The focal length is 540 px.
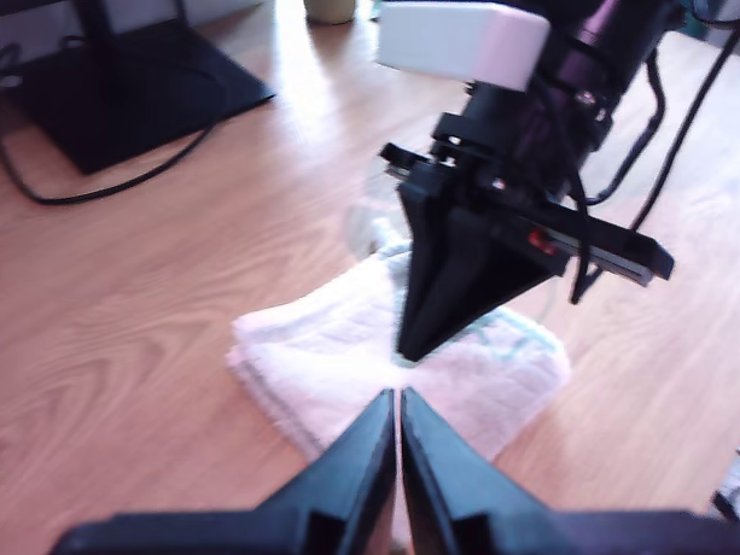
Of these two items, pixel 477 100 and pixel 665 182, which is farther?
pixel 665 182

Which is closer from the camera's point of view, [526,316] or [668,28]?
[668,28]

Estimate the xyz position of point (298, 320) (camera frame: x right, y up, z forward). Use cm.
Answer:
(-4.1, -2.5, 31.6)

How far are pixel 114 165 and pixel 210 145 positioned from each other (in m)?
0.075

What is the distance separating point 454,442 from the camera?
0.100 m

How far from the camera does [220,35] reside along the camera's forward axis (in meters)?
0.582

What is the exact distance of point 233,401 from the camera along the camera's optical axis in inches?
11.95

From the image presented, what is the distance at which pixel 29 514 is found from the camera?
0.260 m

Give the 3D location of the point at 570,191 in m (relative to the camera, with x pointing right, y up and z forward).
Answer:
(0.091, 0.039, 0.248)

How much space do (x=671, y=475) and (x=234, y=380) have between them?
0.244 metres

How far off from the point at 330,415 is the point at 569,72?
198 mm

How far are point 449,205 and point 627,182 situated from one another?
10.54 inches

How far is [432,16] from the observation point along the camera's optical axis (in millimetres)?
189

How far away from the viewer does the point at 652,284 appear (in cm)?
37.9

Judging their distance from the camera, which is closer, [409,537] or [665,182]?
[409,537]

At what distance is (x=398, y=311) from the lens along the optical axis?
0.329 m

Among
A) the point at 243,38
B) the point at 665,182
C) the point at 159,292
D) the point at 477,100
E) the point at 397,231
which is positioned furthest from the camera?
the point at 243,38

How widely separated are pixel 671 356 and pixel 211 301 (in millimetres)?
291

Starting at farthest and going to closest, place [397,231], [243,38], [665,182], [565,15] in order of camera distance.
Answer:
1. [243,38]
2. [665,182]
3. [397,231]
4. [565,15]

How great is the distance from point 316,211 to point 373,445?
0.323 metres

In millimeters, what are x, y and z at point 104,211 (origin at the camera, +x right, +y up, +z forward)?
(-190, 47, 398)

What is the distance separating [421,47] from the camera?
19.5 centimetres

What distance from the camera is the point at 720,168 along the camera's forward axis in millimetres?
474
